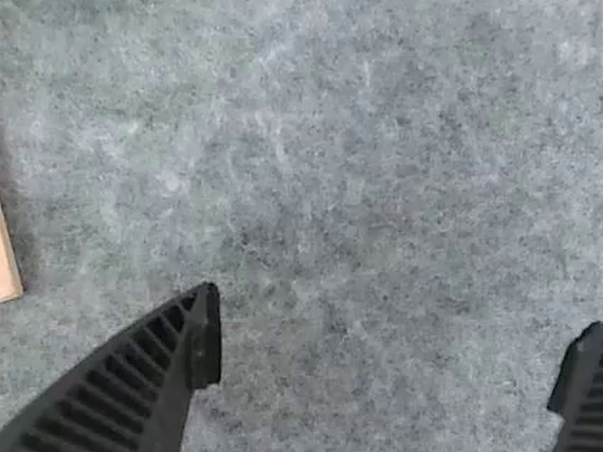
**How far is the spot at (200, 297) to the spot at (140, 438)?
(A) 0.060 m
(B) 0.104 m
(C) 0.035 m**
(C) 0.035 m

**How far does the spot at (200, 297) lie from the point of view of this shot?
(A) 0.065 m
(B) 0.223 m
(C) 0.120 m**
(C) 0.120 m

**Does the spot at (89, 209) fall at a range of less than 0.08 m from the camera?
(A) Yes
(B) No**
(B) No

